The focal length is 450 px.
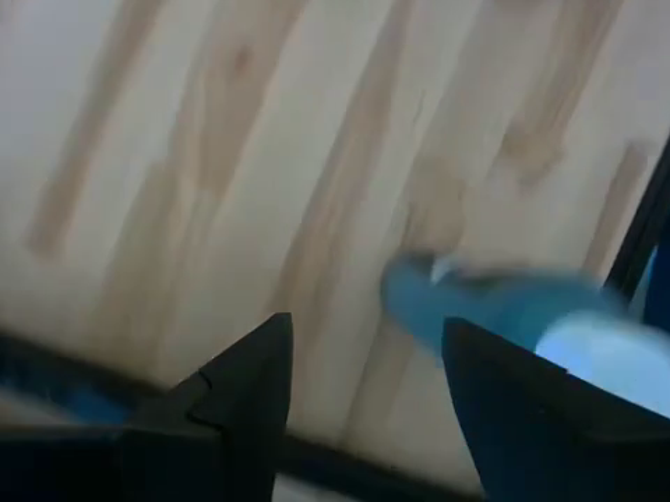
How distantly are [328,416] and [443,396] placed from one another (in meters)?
0.071

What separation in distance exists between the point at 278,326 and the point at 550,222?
9.21 inches

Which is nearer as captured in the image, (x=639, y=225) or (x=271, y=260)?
(x=271, y=260)

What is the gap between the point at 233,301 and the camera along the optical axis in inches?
9.97

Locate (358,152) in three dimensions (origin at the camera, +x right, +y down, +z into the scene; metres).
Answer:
(0.013, -0.056, 0.258)

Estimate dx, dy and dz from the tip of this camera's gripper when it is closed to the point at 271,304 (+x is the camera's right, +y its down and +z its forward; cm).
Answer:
(-4.4, 1.0, 14.7)

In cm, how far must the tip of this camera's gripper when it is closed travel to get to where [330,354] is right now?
16.0

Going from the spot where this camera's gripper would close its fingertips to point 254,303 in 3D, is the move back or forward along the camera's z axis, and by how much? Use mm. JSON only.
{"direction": "forward", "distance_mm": 146}

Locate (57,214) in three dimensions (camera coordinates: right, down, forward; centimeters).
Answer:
(-14.7, -2.0, 23.6)

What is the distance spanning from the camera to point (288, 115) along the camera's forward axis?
0.250 metres

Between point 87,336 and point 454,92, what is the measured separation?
24.8 centimetres

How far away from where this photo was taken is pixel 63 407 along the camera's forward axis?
0.223m

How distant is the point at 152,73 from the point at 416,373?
0.740ft

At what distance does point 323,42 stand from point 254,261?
0.127 meters

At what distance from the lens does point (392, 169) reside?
262mm

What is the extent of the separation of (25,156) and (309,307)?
0.170m

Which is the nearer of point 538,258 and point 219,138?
point 219,138

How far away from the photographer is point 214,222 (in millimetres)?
248

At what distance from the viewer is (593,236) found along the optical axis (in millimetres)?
284

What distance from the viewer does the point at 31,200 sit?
233mm

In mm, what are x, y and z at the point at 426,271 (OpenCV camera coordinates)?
(50, 11, 248)

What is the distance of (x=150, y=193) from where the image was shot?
24.2 cm

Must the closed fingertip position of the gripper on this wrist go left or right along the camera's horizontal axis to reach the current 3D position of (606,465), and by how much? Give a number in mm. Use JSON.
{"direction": "right", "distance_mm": 24}

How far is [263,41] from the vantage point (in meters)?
0.245

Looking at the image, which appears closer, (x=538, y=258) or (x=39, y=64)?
(x=39, y=64)
